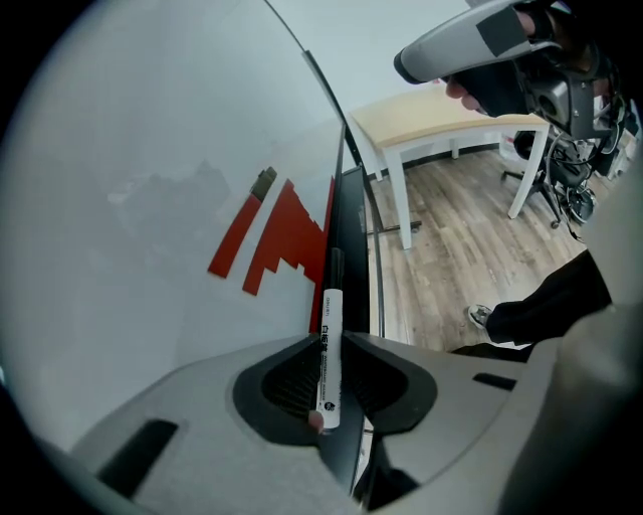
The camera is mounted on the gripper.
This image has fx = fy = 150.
Query: How far away from the viewer does the whiteboard marker at (329, 314) sit in centimetres?
Result: 11.6 cm
Query: What depth does the camera see pixel (428, 327) at in centimetres?
Result: 70.3 cm
Query: How far off is pixel (350, 138) from whoever took this picture in centimetres?
Result: 54.1 cm
